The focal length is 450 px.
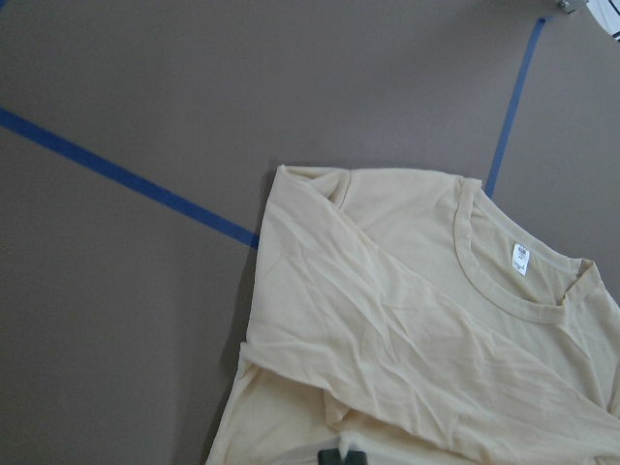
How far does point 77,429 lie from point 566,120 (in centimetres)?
52.1

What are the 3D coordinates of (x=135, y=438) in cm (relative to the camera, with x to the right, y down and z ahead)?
(-11.1, 12.9, 28.5)

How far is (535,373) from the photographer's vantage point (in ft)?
1.351

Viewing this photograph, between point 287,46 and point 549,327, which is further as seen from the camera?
point 549,327

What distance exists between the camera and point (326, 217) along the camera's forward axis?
0.351 m

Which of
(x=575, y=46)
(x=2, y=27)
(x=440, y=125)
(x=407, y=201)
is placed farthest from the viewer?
(x=575, y=46)

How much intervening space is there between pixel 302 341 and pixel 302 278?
0.151ft

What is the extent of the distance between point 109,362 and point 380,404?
0.196 m

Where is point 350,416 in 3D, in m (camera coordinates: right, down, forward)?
(0.030, 0.136, 0.340)

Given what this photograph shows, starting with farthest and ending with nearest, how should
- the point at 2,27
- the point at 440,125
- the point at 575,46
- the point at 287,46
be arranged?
the point at 575,46, the point at 440,125, the point at 287,46, the point at 2,27

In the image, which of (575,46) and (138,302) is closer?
(138,302)

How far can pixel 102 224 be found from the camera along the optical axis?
11.43 inches

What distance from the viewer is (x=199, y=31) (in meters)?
0.330

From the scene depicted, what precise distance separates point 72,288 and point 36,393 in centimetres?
6.5

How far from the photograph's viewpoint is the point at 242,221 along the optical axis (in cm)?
32.8

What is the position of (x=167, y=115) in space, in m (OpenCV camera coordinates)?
(-0.100, -0.083, 0.314)

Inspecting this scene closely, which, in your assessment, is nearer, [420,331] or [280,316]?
[280,316]

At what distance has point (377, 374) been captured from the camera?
13.72 inches

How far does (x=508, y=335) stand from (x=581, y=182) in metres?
0.197

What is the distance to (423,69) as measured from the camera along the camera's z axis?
40.9 cm

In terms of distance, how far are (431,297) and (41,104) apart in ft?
1.042

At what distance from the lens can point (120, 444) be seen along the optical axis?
0.923ft

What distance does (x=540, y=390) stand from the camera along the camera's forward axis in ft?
1.358
